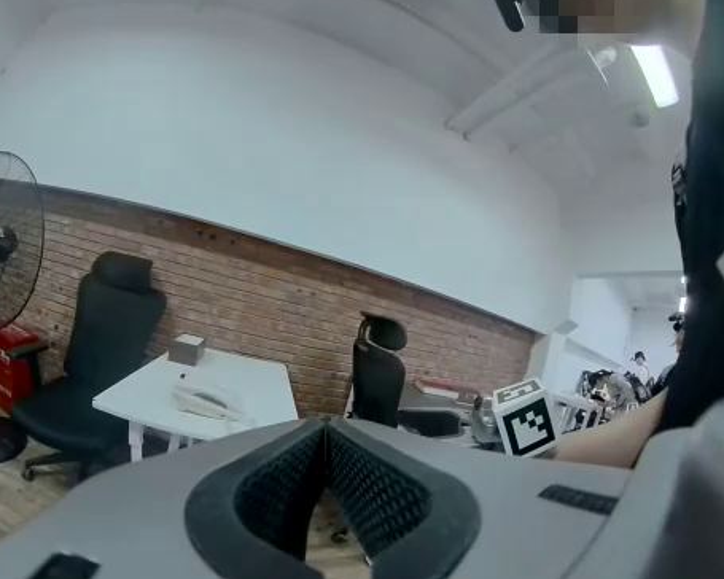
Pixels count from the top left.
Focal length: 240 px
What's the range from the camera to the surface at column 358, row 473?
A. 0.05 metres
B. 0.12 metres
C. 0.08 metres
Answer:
C.
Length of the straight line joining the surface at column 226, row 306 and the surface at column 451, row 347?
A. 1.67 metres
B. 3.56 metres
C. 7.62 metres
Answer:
A.
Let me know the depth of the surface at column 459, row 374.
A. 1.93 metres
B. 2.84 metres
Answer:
A.
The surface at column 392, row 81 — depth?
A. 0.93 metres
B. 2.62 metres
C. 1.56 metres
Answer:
C.
